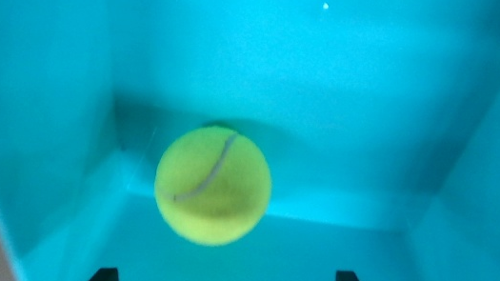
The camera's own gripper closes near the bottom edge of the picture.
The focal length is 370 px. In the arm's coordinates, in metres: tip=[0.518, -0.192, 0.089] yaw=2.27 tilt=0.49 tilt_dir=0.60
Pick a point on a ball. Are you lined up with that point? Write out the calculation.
Ball: at (212, 178)
Spot straight below the gripper: (236, 217)
Offset right in the image ≈ -0.012 m
Offset up in the image ≈ 0.019 m
Image right, in the arm's axes = (cos(yaw), sin(yaw)) = (cos(2.27), sin(2.27)) = (-0.644, 0.765)
Image up, in the arm's axes = (-sin(yaw), cos(yaw)) = (-0.765, -0.644)
Move = offset right * image right + offset up * image up = -0.012 * (-0.644, 0.765) + 0.019 * (-0.765, -0.644) = (-0.007, -0.021) m
Goal = tip + move = (0.518, -0.192) + (-0.007, -0.021) = (0.511, -0.213) m
Length of the move = sqrt((-0.007)^2 + (-0.021)^2) = 0.022 m
Lined up (within 0.02 m)? 0.022 >= 0.02, so no
